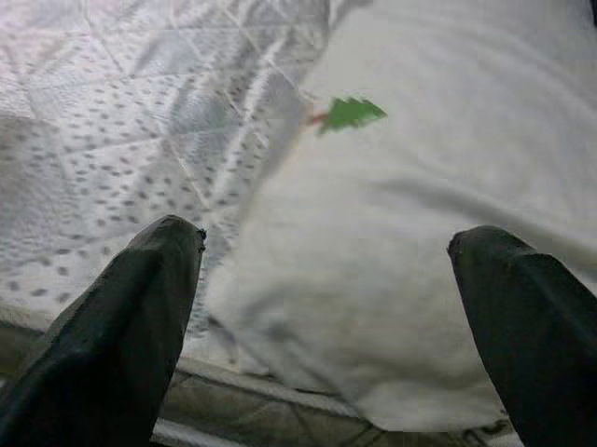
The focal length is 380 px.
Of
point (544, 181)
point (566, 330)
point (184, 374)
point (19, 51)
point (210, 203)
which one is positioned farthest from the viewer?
point (19, 51)

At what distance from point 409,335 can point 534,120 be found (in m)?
0.148

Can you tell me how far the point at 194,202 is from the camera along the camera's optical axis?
0.338m

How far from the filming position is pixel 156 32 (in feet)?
1.617

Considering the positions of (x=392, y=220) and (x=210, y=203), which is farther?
(x=210, y=203)

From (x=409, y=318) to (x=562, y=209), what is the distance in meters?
0.095

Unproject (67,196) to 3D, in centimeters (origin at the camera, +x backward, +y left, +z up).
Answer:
(-31.1, 18.9, 1.9)

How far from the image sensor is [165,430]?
281 millimetres

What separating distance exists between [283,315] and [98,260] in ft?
0.511

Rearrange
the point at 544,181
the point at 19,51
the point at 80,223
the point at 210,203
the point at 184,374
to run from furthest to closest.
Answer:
1. the point at 19,51
2. the point at 210,203
3. the point at 80,223
4. the point at 184,374
5. the point at 544,181

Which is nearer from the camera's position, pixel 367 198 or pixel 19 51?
pixel 367 198

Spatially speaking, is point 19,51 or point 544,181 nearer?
point 544,181

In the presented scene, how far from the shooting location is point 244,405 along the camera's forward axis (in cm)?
25.8

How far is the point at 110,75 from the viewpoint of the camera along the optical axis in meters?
0.418

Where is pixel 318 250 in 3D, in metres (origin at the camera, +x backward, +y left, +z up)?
(-0.215, -0.011, -0.017)

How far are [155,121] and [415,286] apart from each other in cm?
31.2

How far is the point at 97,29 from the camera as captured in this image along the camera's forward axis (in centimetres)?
46.8

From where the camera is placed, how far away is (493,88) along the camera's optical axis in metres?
0.241

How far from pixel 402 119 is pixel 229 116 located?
0.241 metres

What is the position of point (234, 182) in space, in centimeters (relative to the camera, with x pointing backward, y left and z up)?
(-36.4, 6.1, 3.6)

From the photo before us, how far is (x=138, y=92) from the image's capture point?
41.1cm

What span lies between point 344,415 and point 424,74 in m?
0.236

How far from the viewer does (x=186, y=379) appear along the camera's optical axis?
0.838 feet
